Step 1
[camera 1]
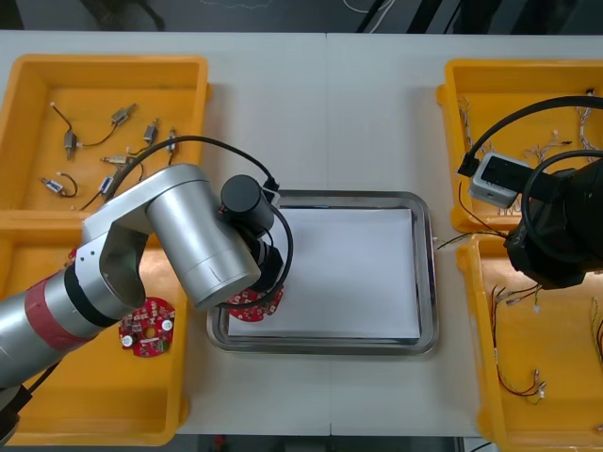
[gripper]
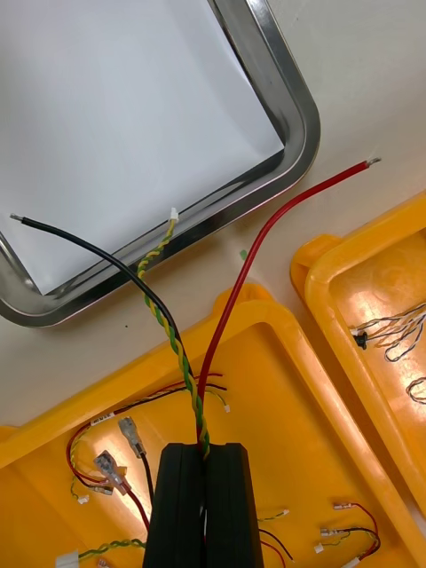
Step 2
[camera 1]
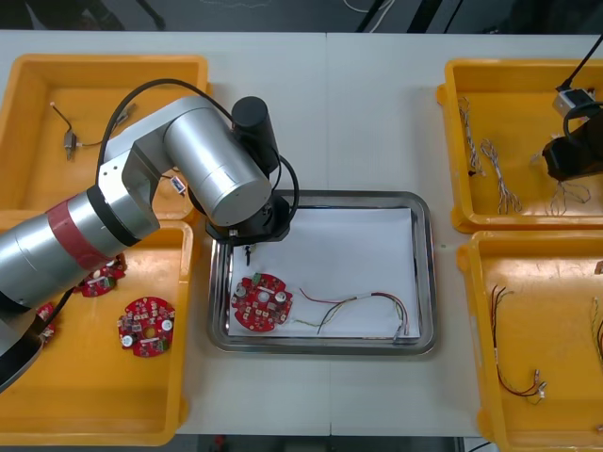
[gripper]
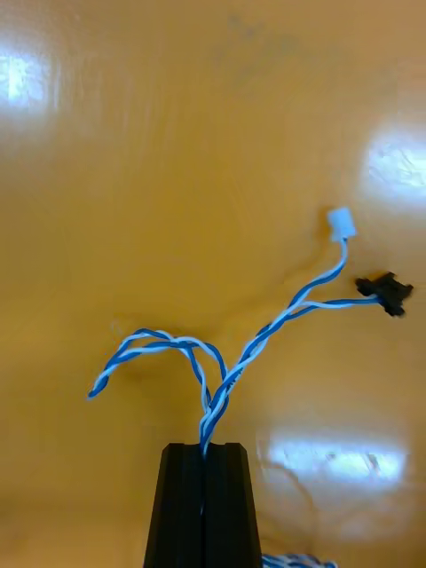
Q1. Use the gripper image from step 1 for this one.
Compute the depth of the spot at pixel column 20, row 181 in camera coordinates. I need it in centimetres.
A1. 25.4 cm.

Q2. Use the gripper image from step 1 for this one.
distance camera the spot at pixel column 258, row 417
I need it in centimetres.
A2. 30.6 cm.

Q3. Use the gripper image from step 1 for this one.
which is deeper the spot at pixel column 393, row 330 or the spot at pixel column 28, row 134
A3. The spot at pixel column 393, row 330.

